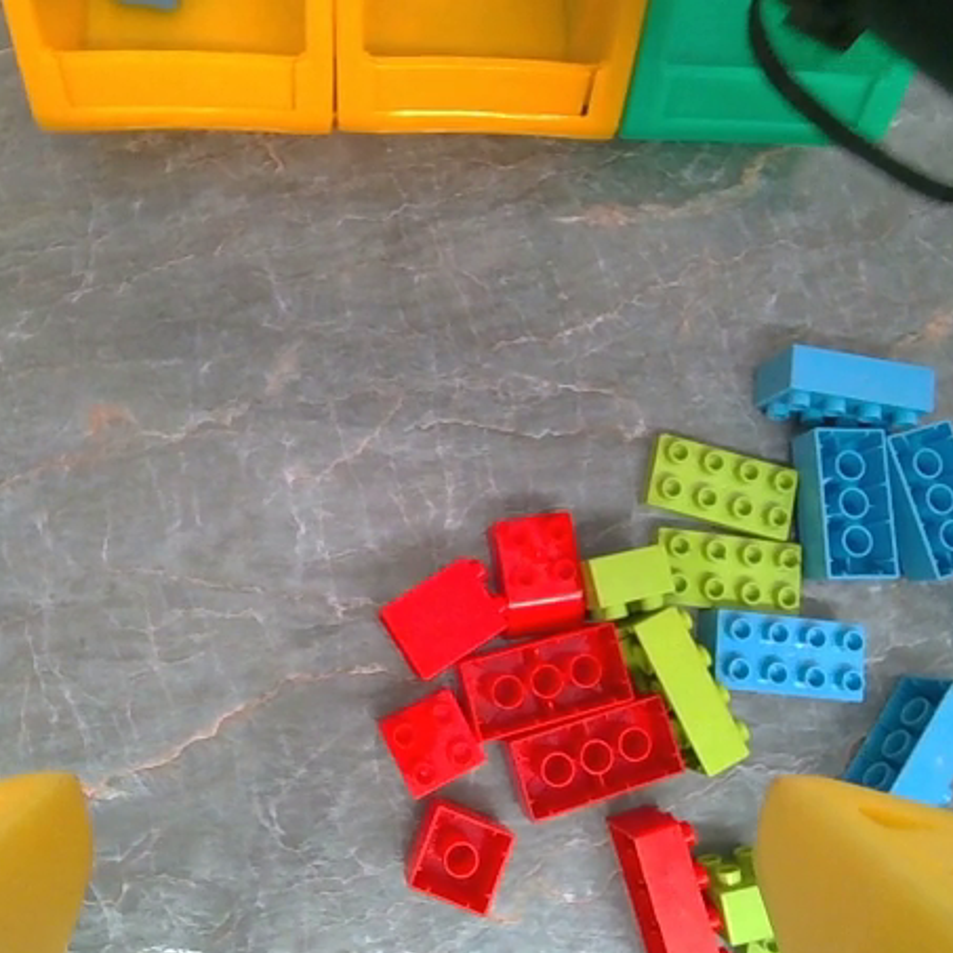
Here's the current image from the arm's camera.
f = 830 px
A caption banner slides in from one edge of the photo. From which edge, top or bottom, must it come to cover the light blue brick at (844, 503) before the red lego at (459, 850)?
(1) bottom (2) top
(2) top
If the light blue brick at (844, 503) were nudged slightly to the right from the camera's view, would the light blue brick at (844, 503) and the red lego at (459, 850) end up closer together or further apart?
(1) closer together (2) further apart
(2) further apart
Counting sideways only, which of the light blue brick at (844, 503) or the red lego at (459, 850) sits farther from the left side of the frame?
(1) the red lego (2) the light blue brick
(2) the light blue brick
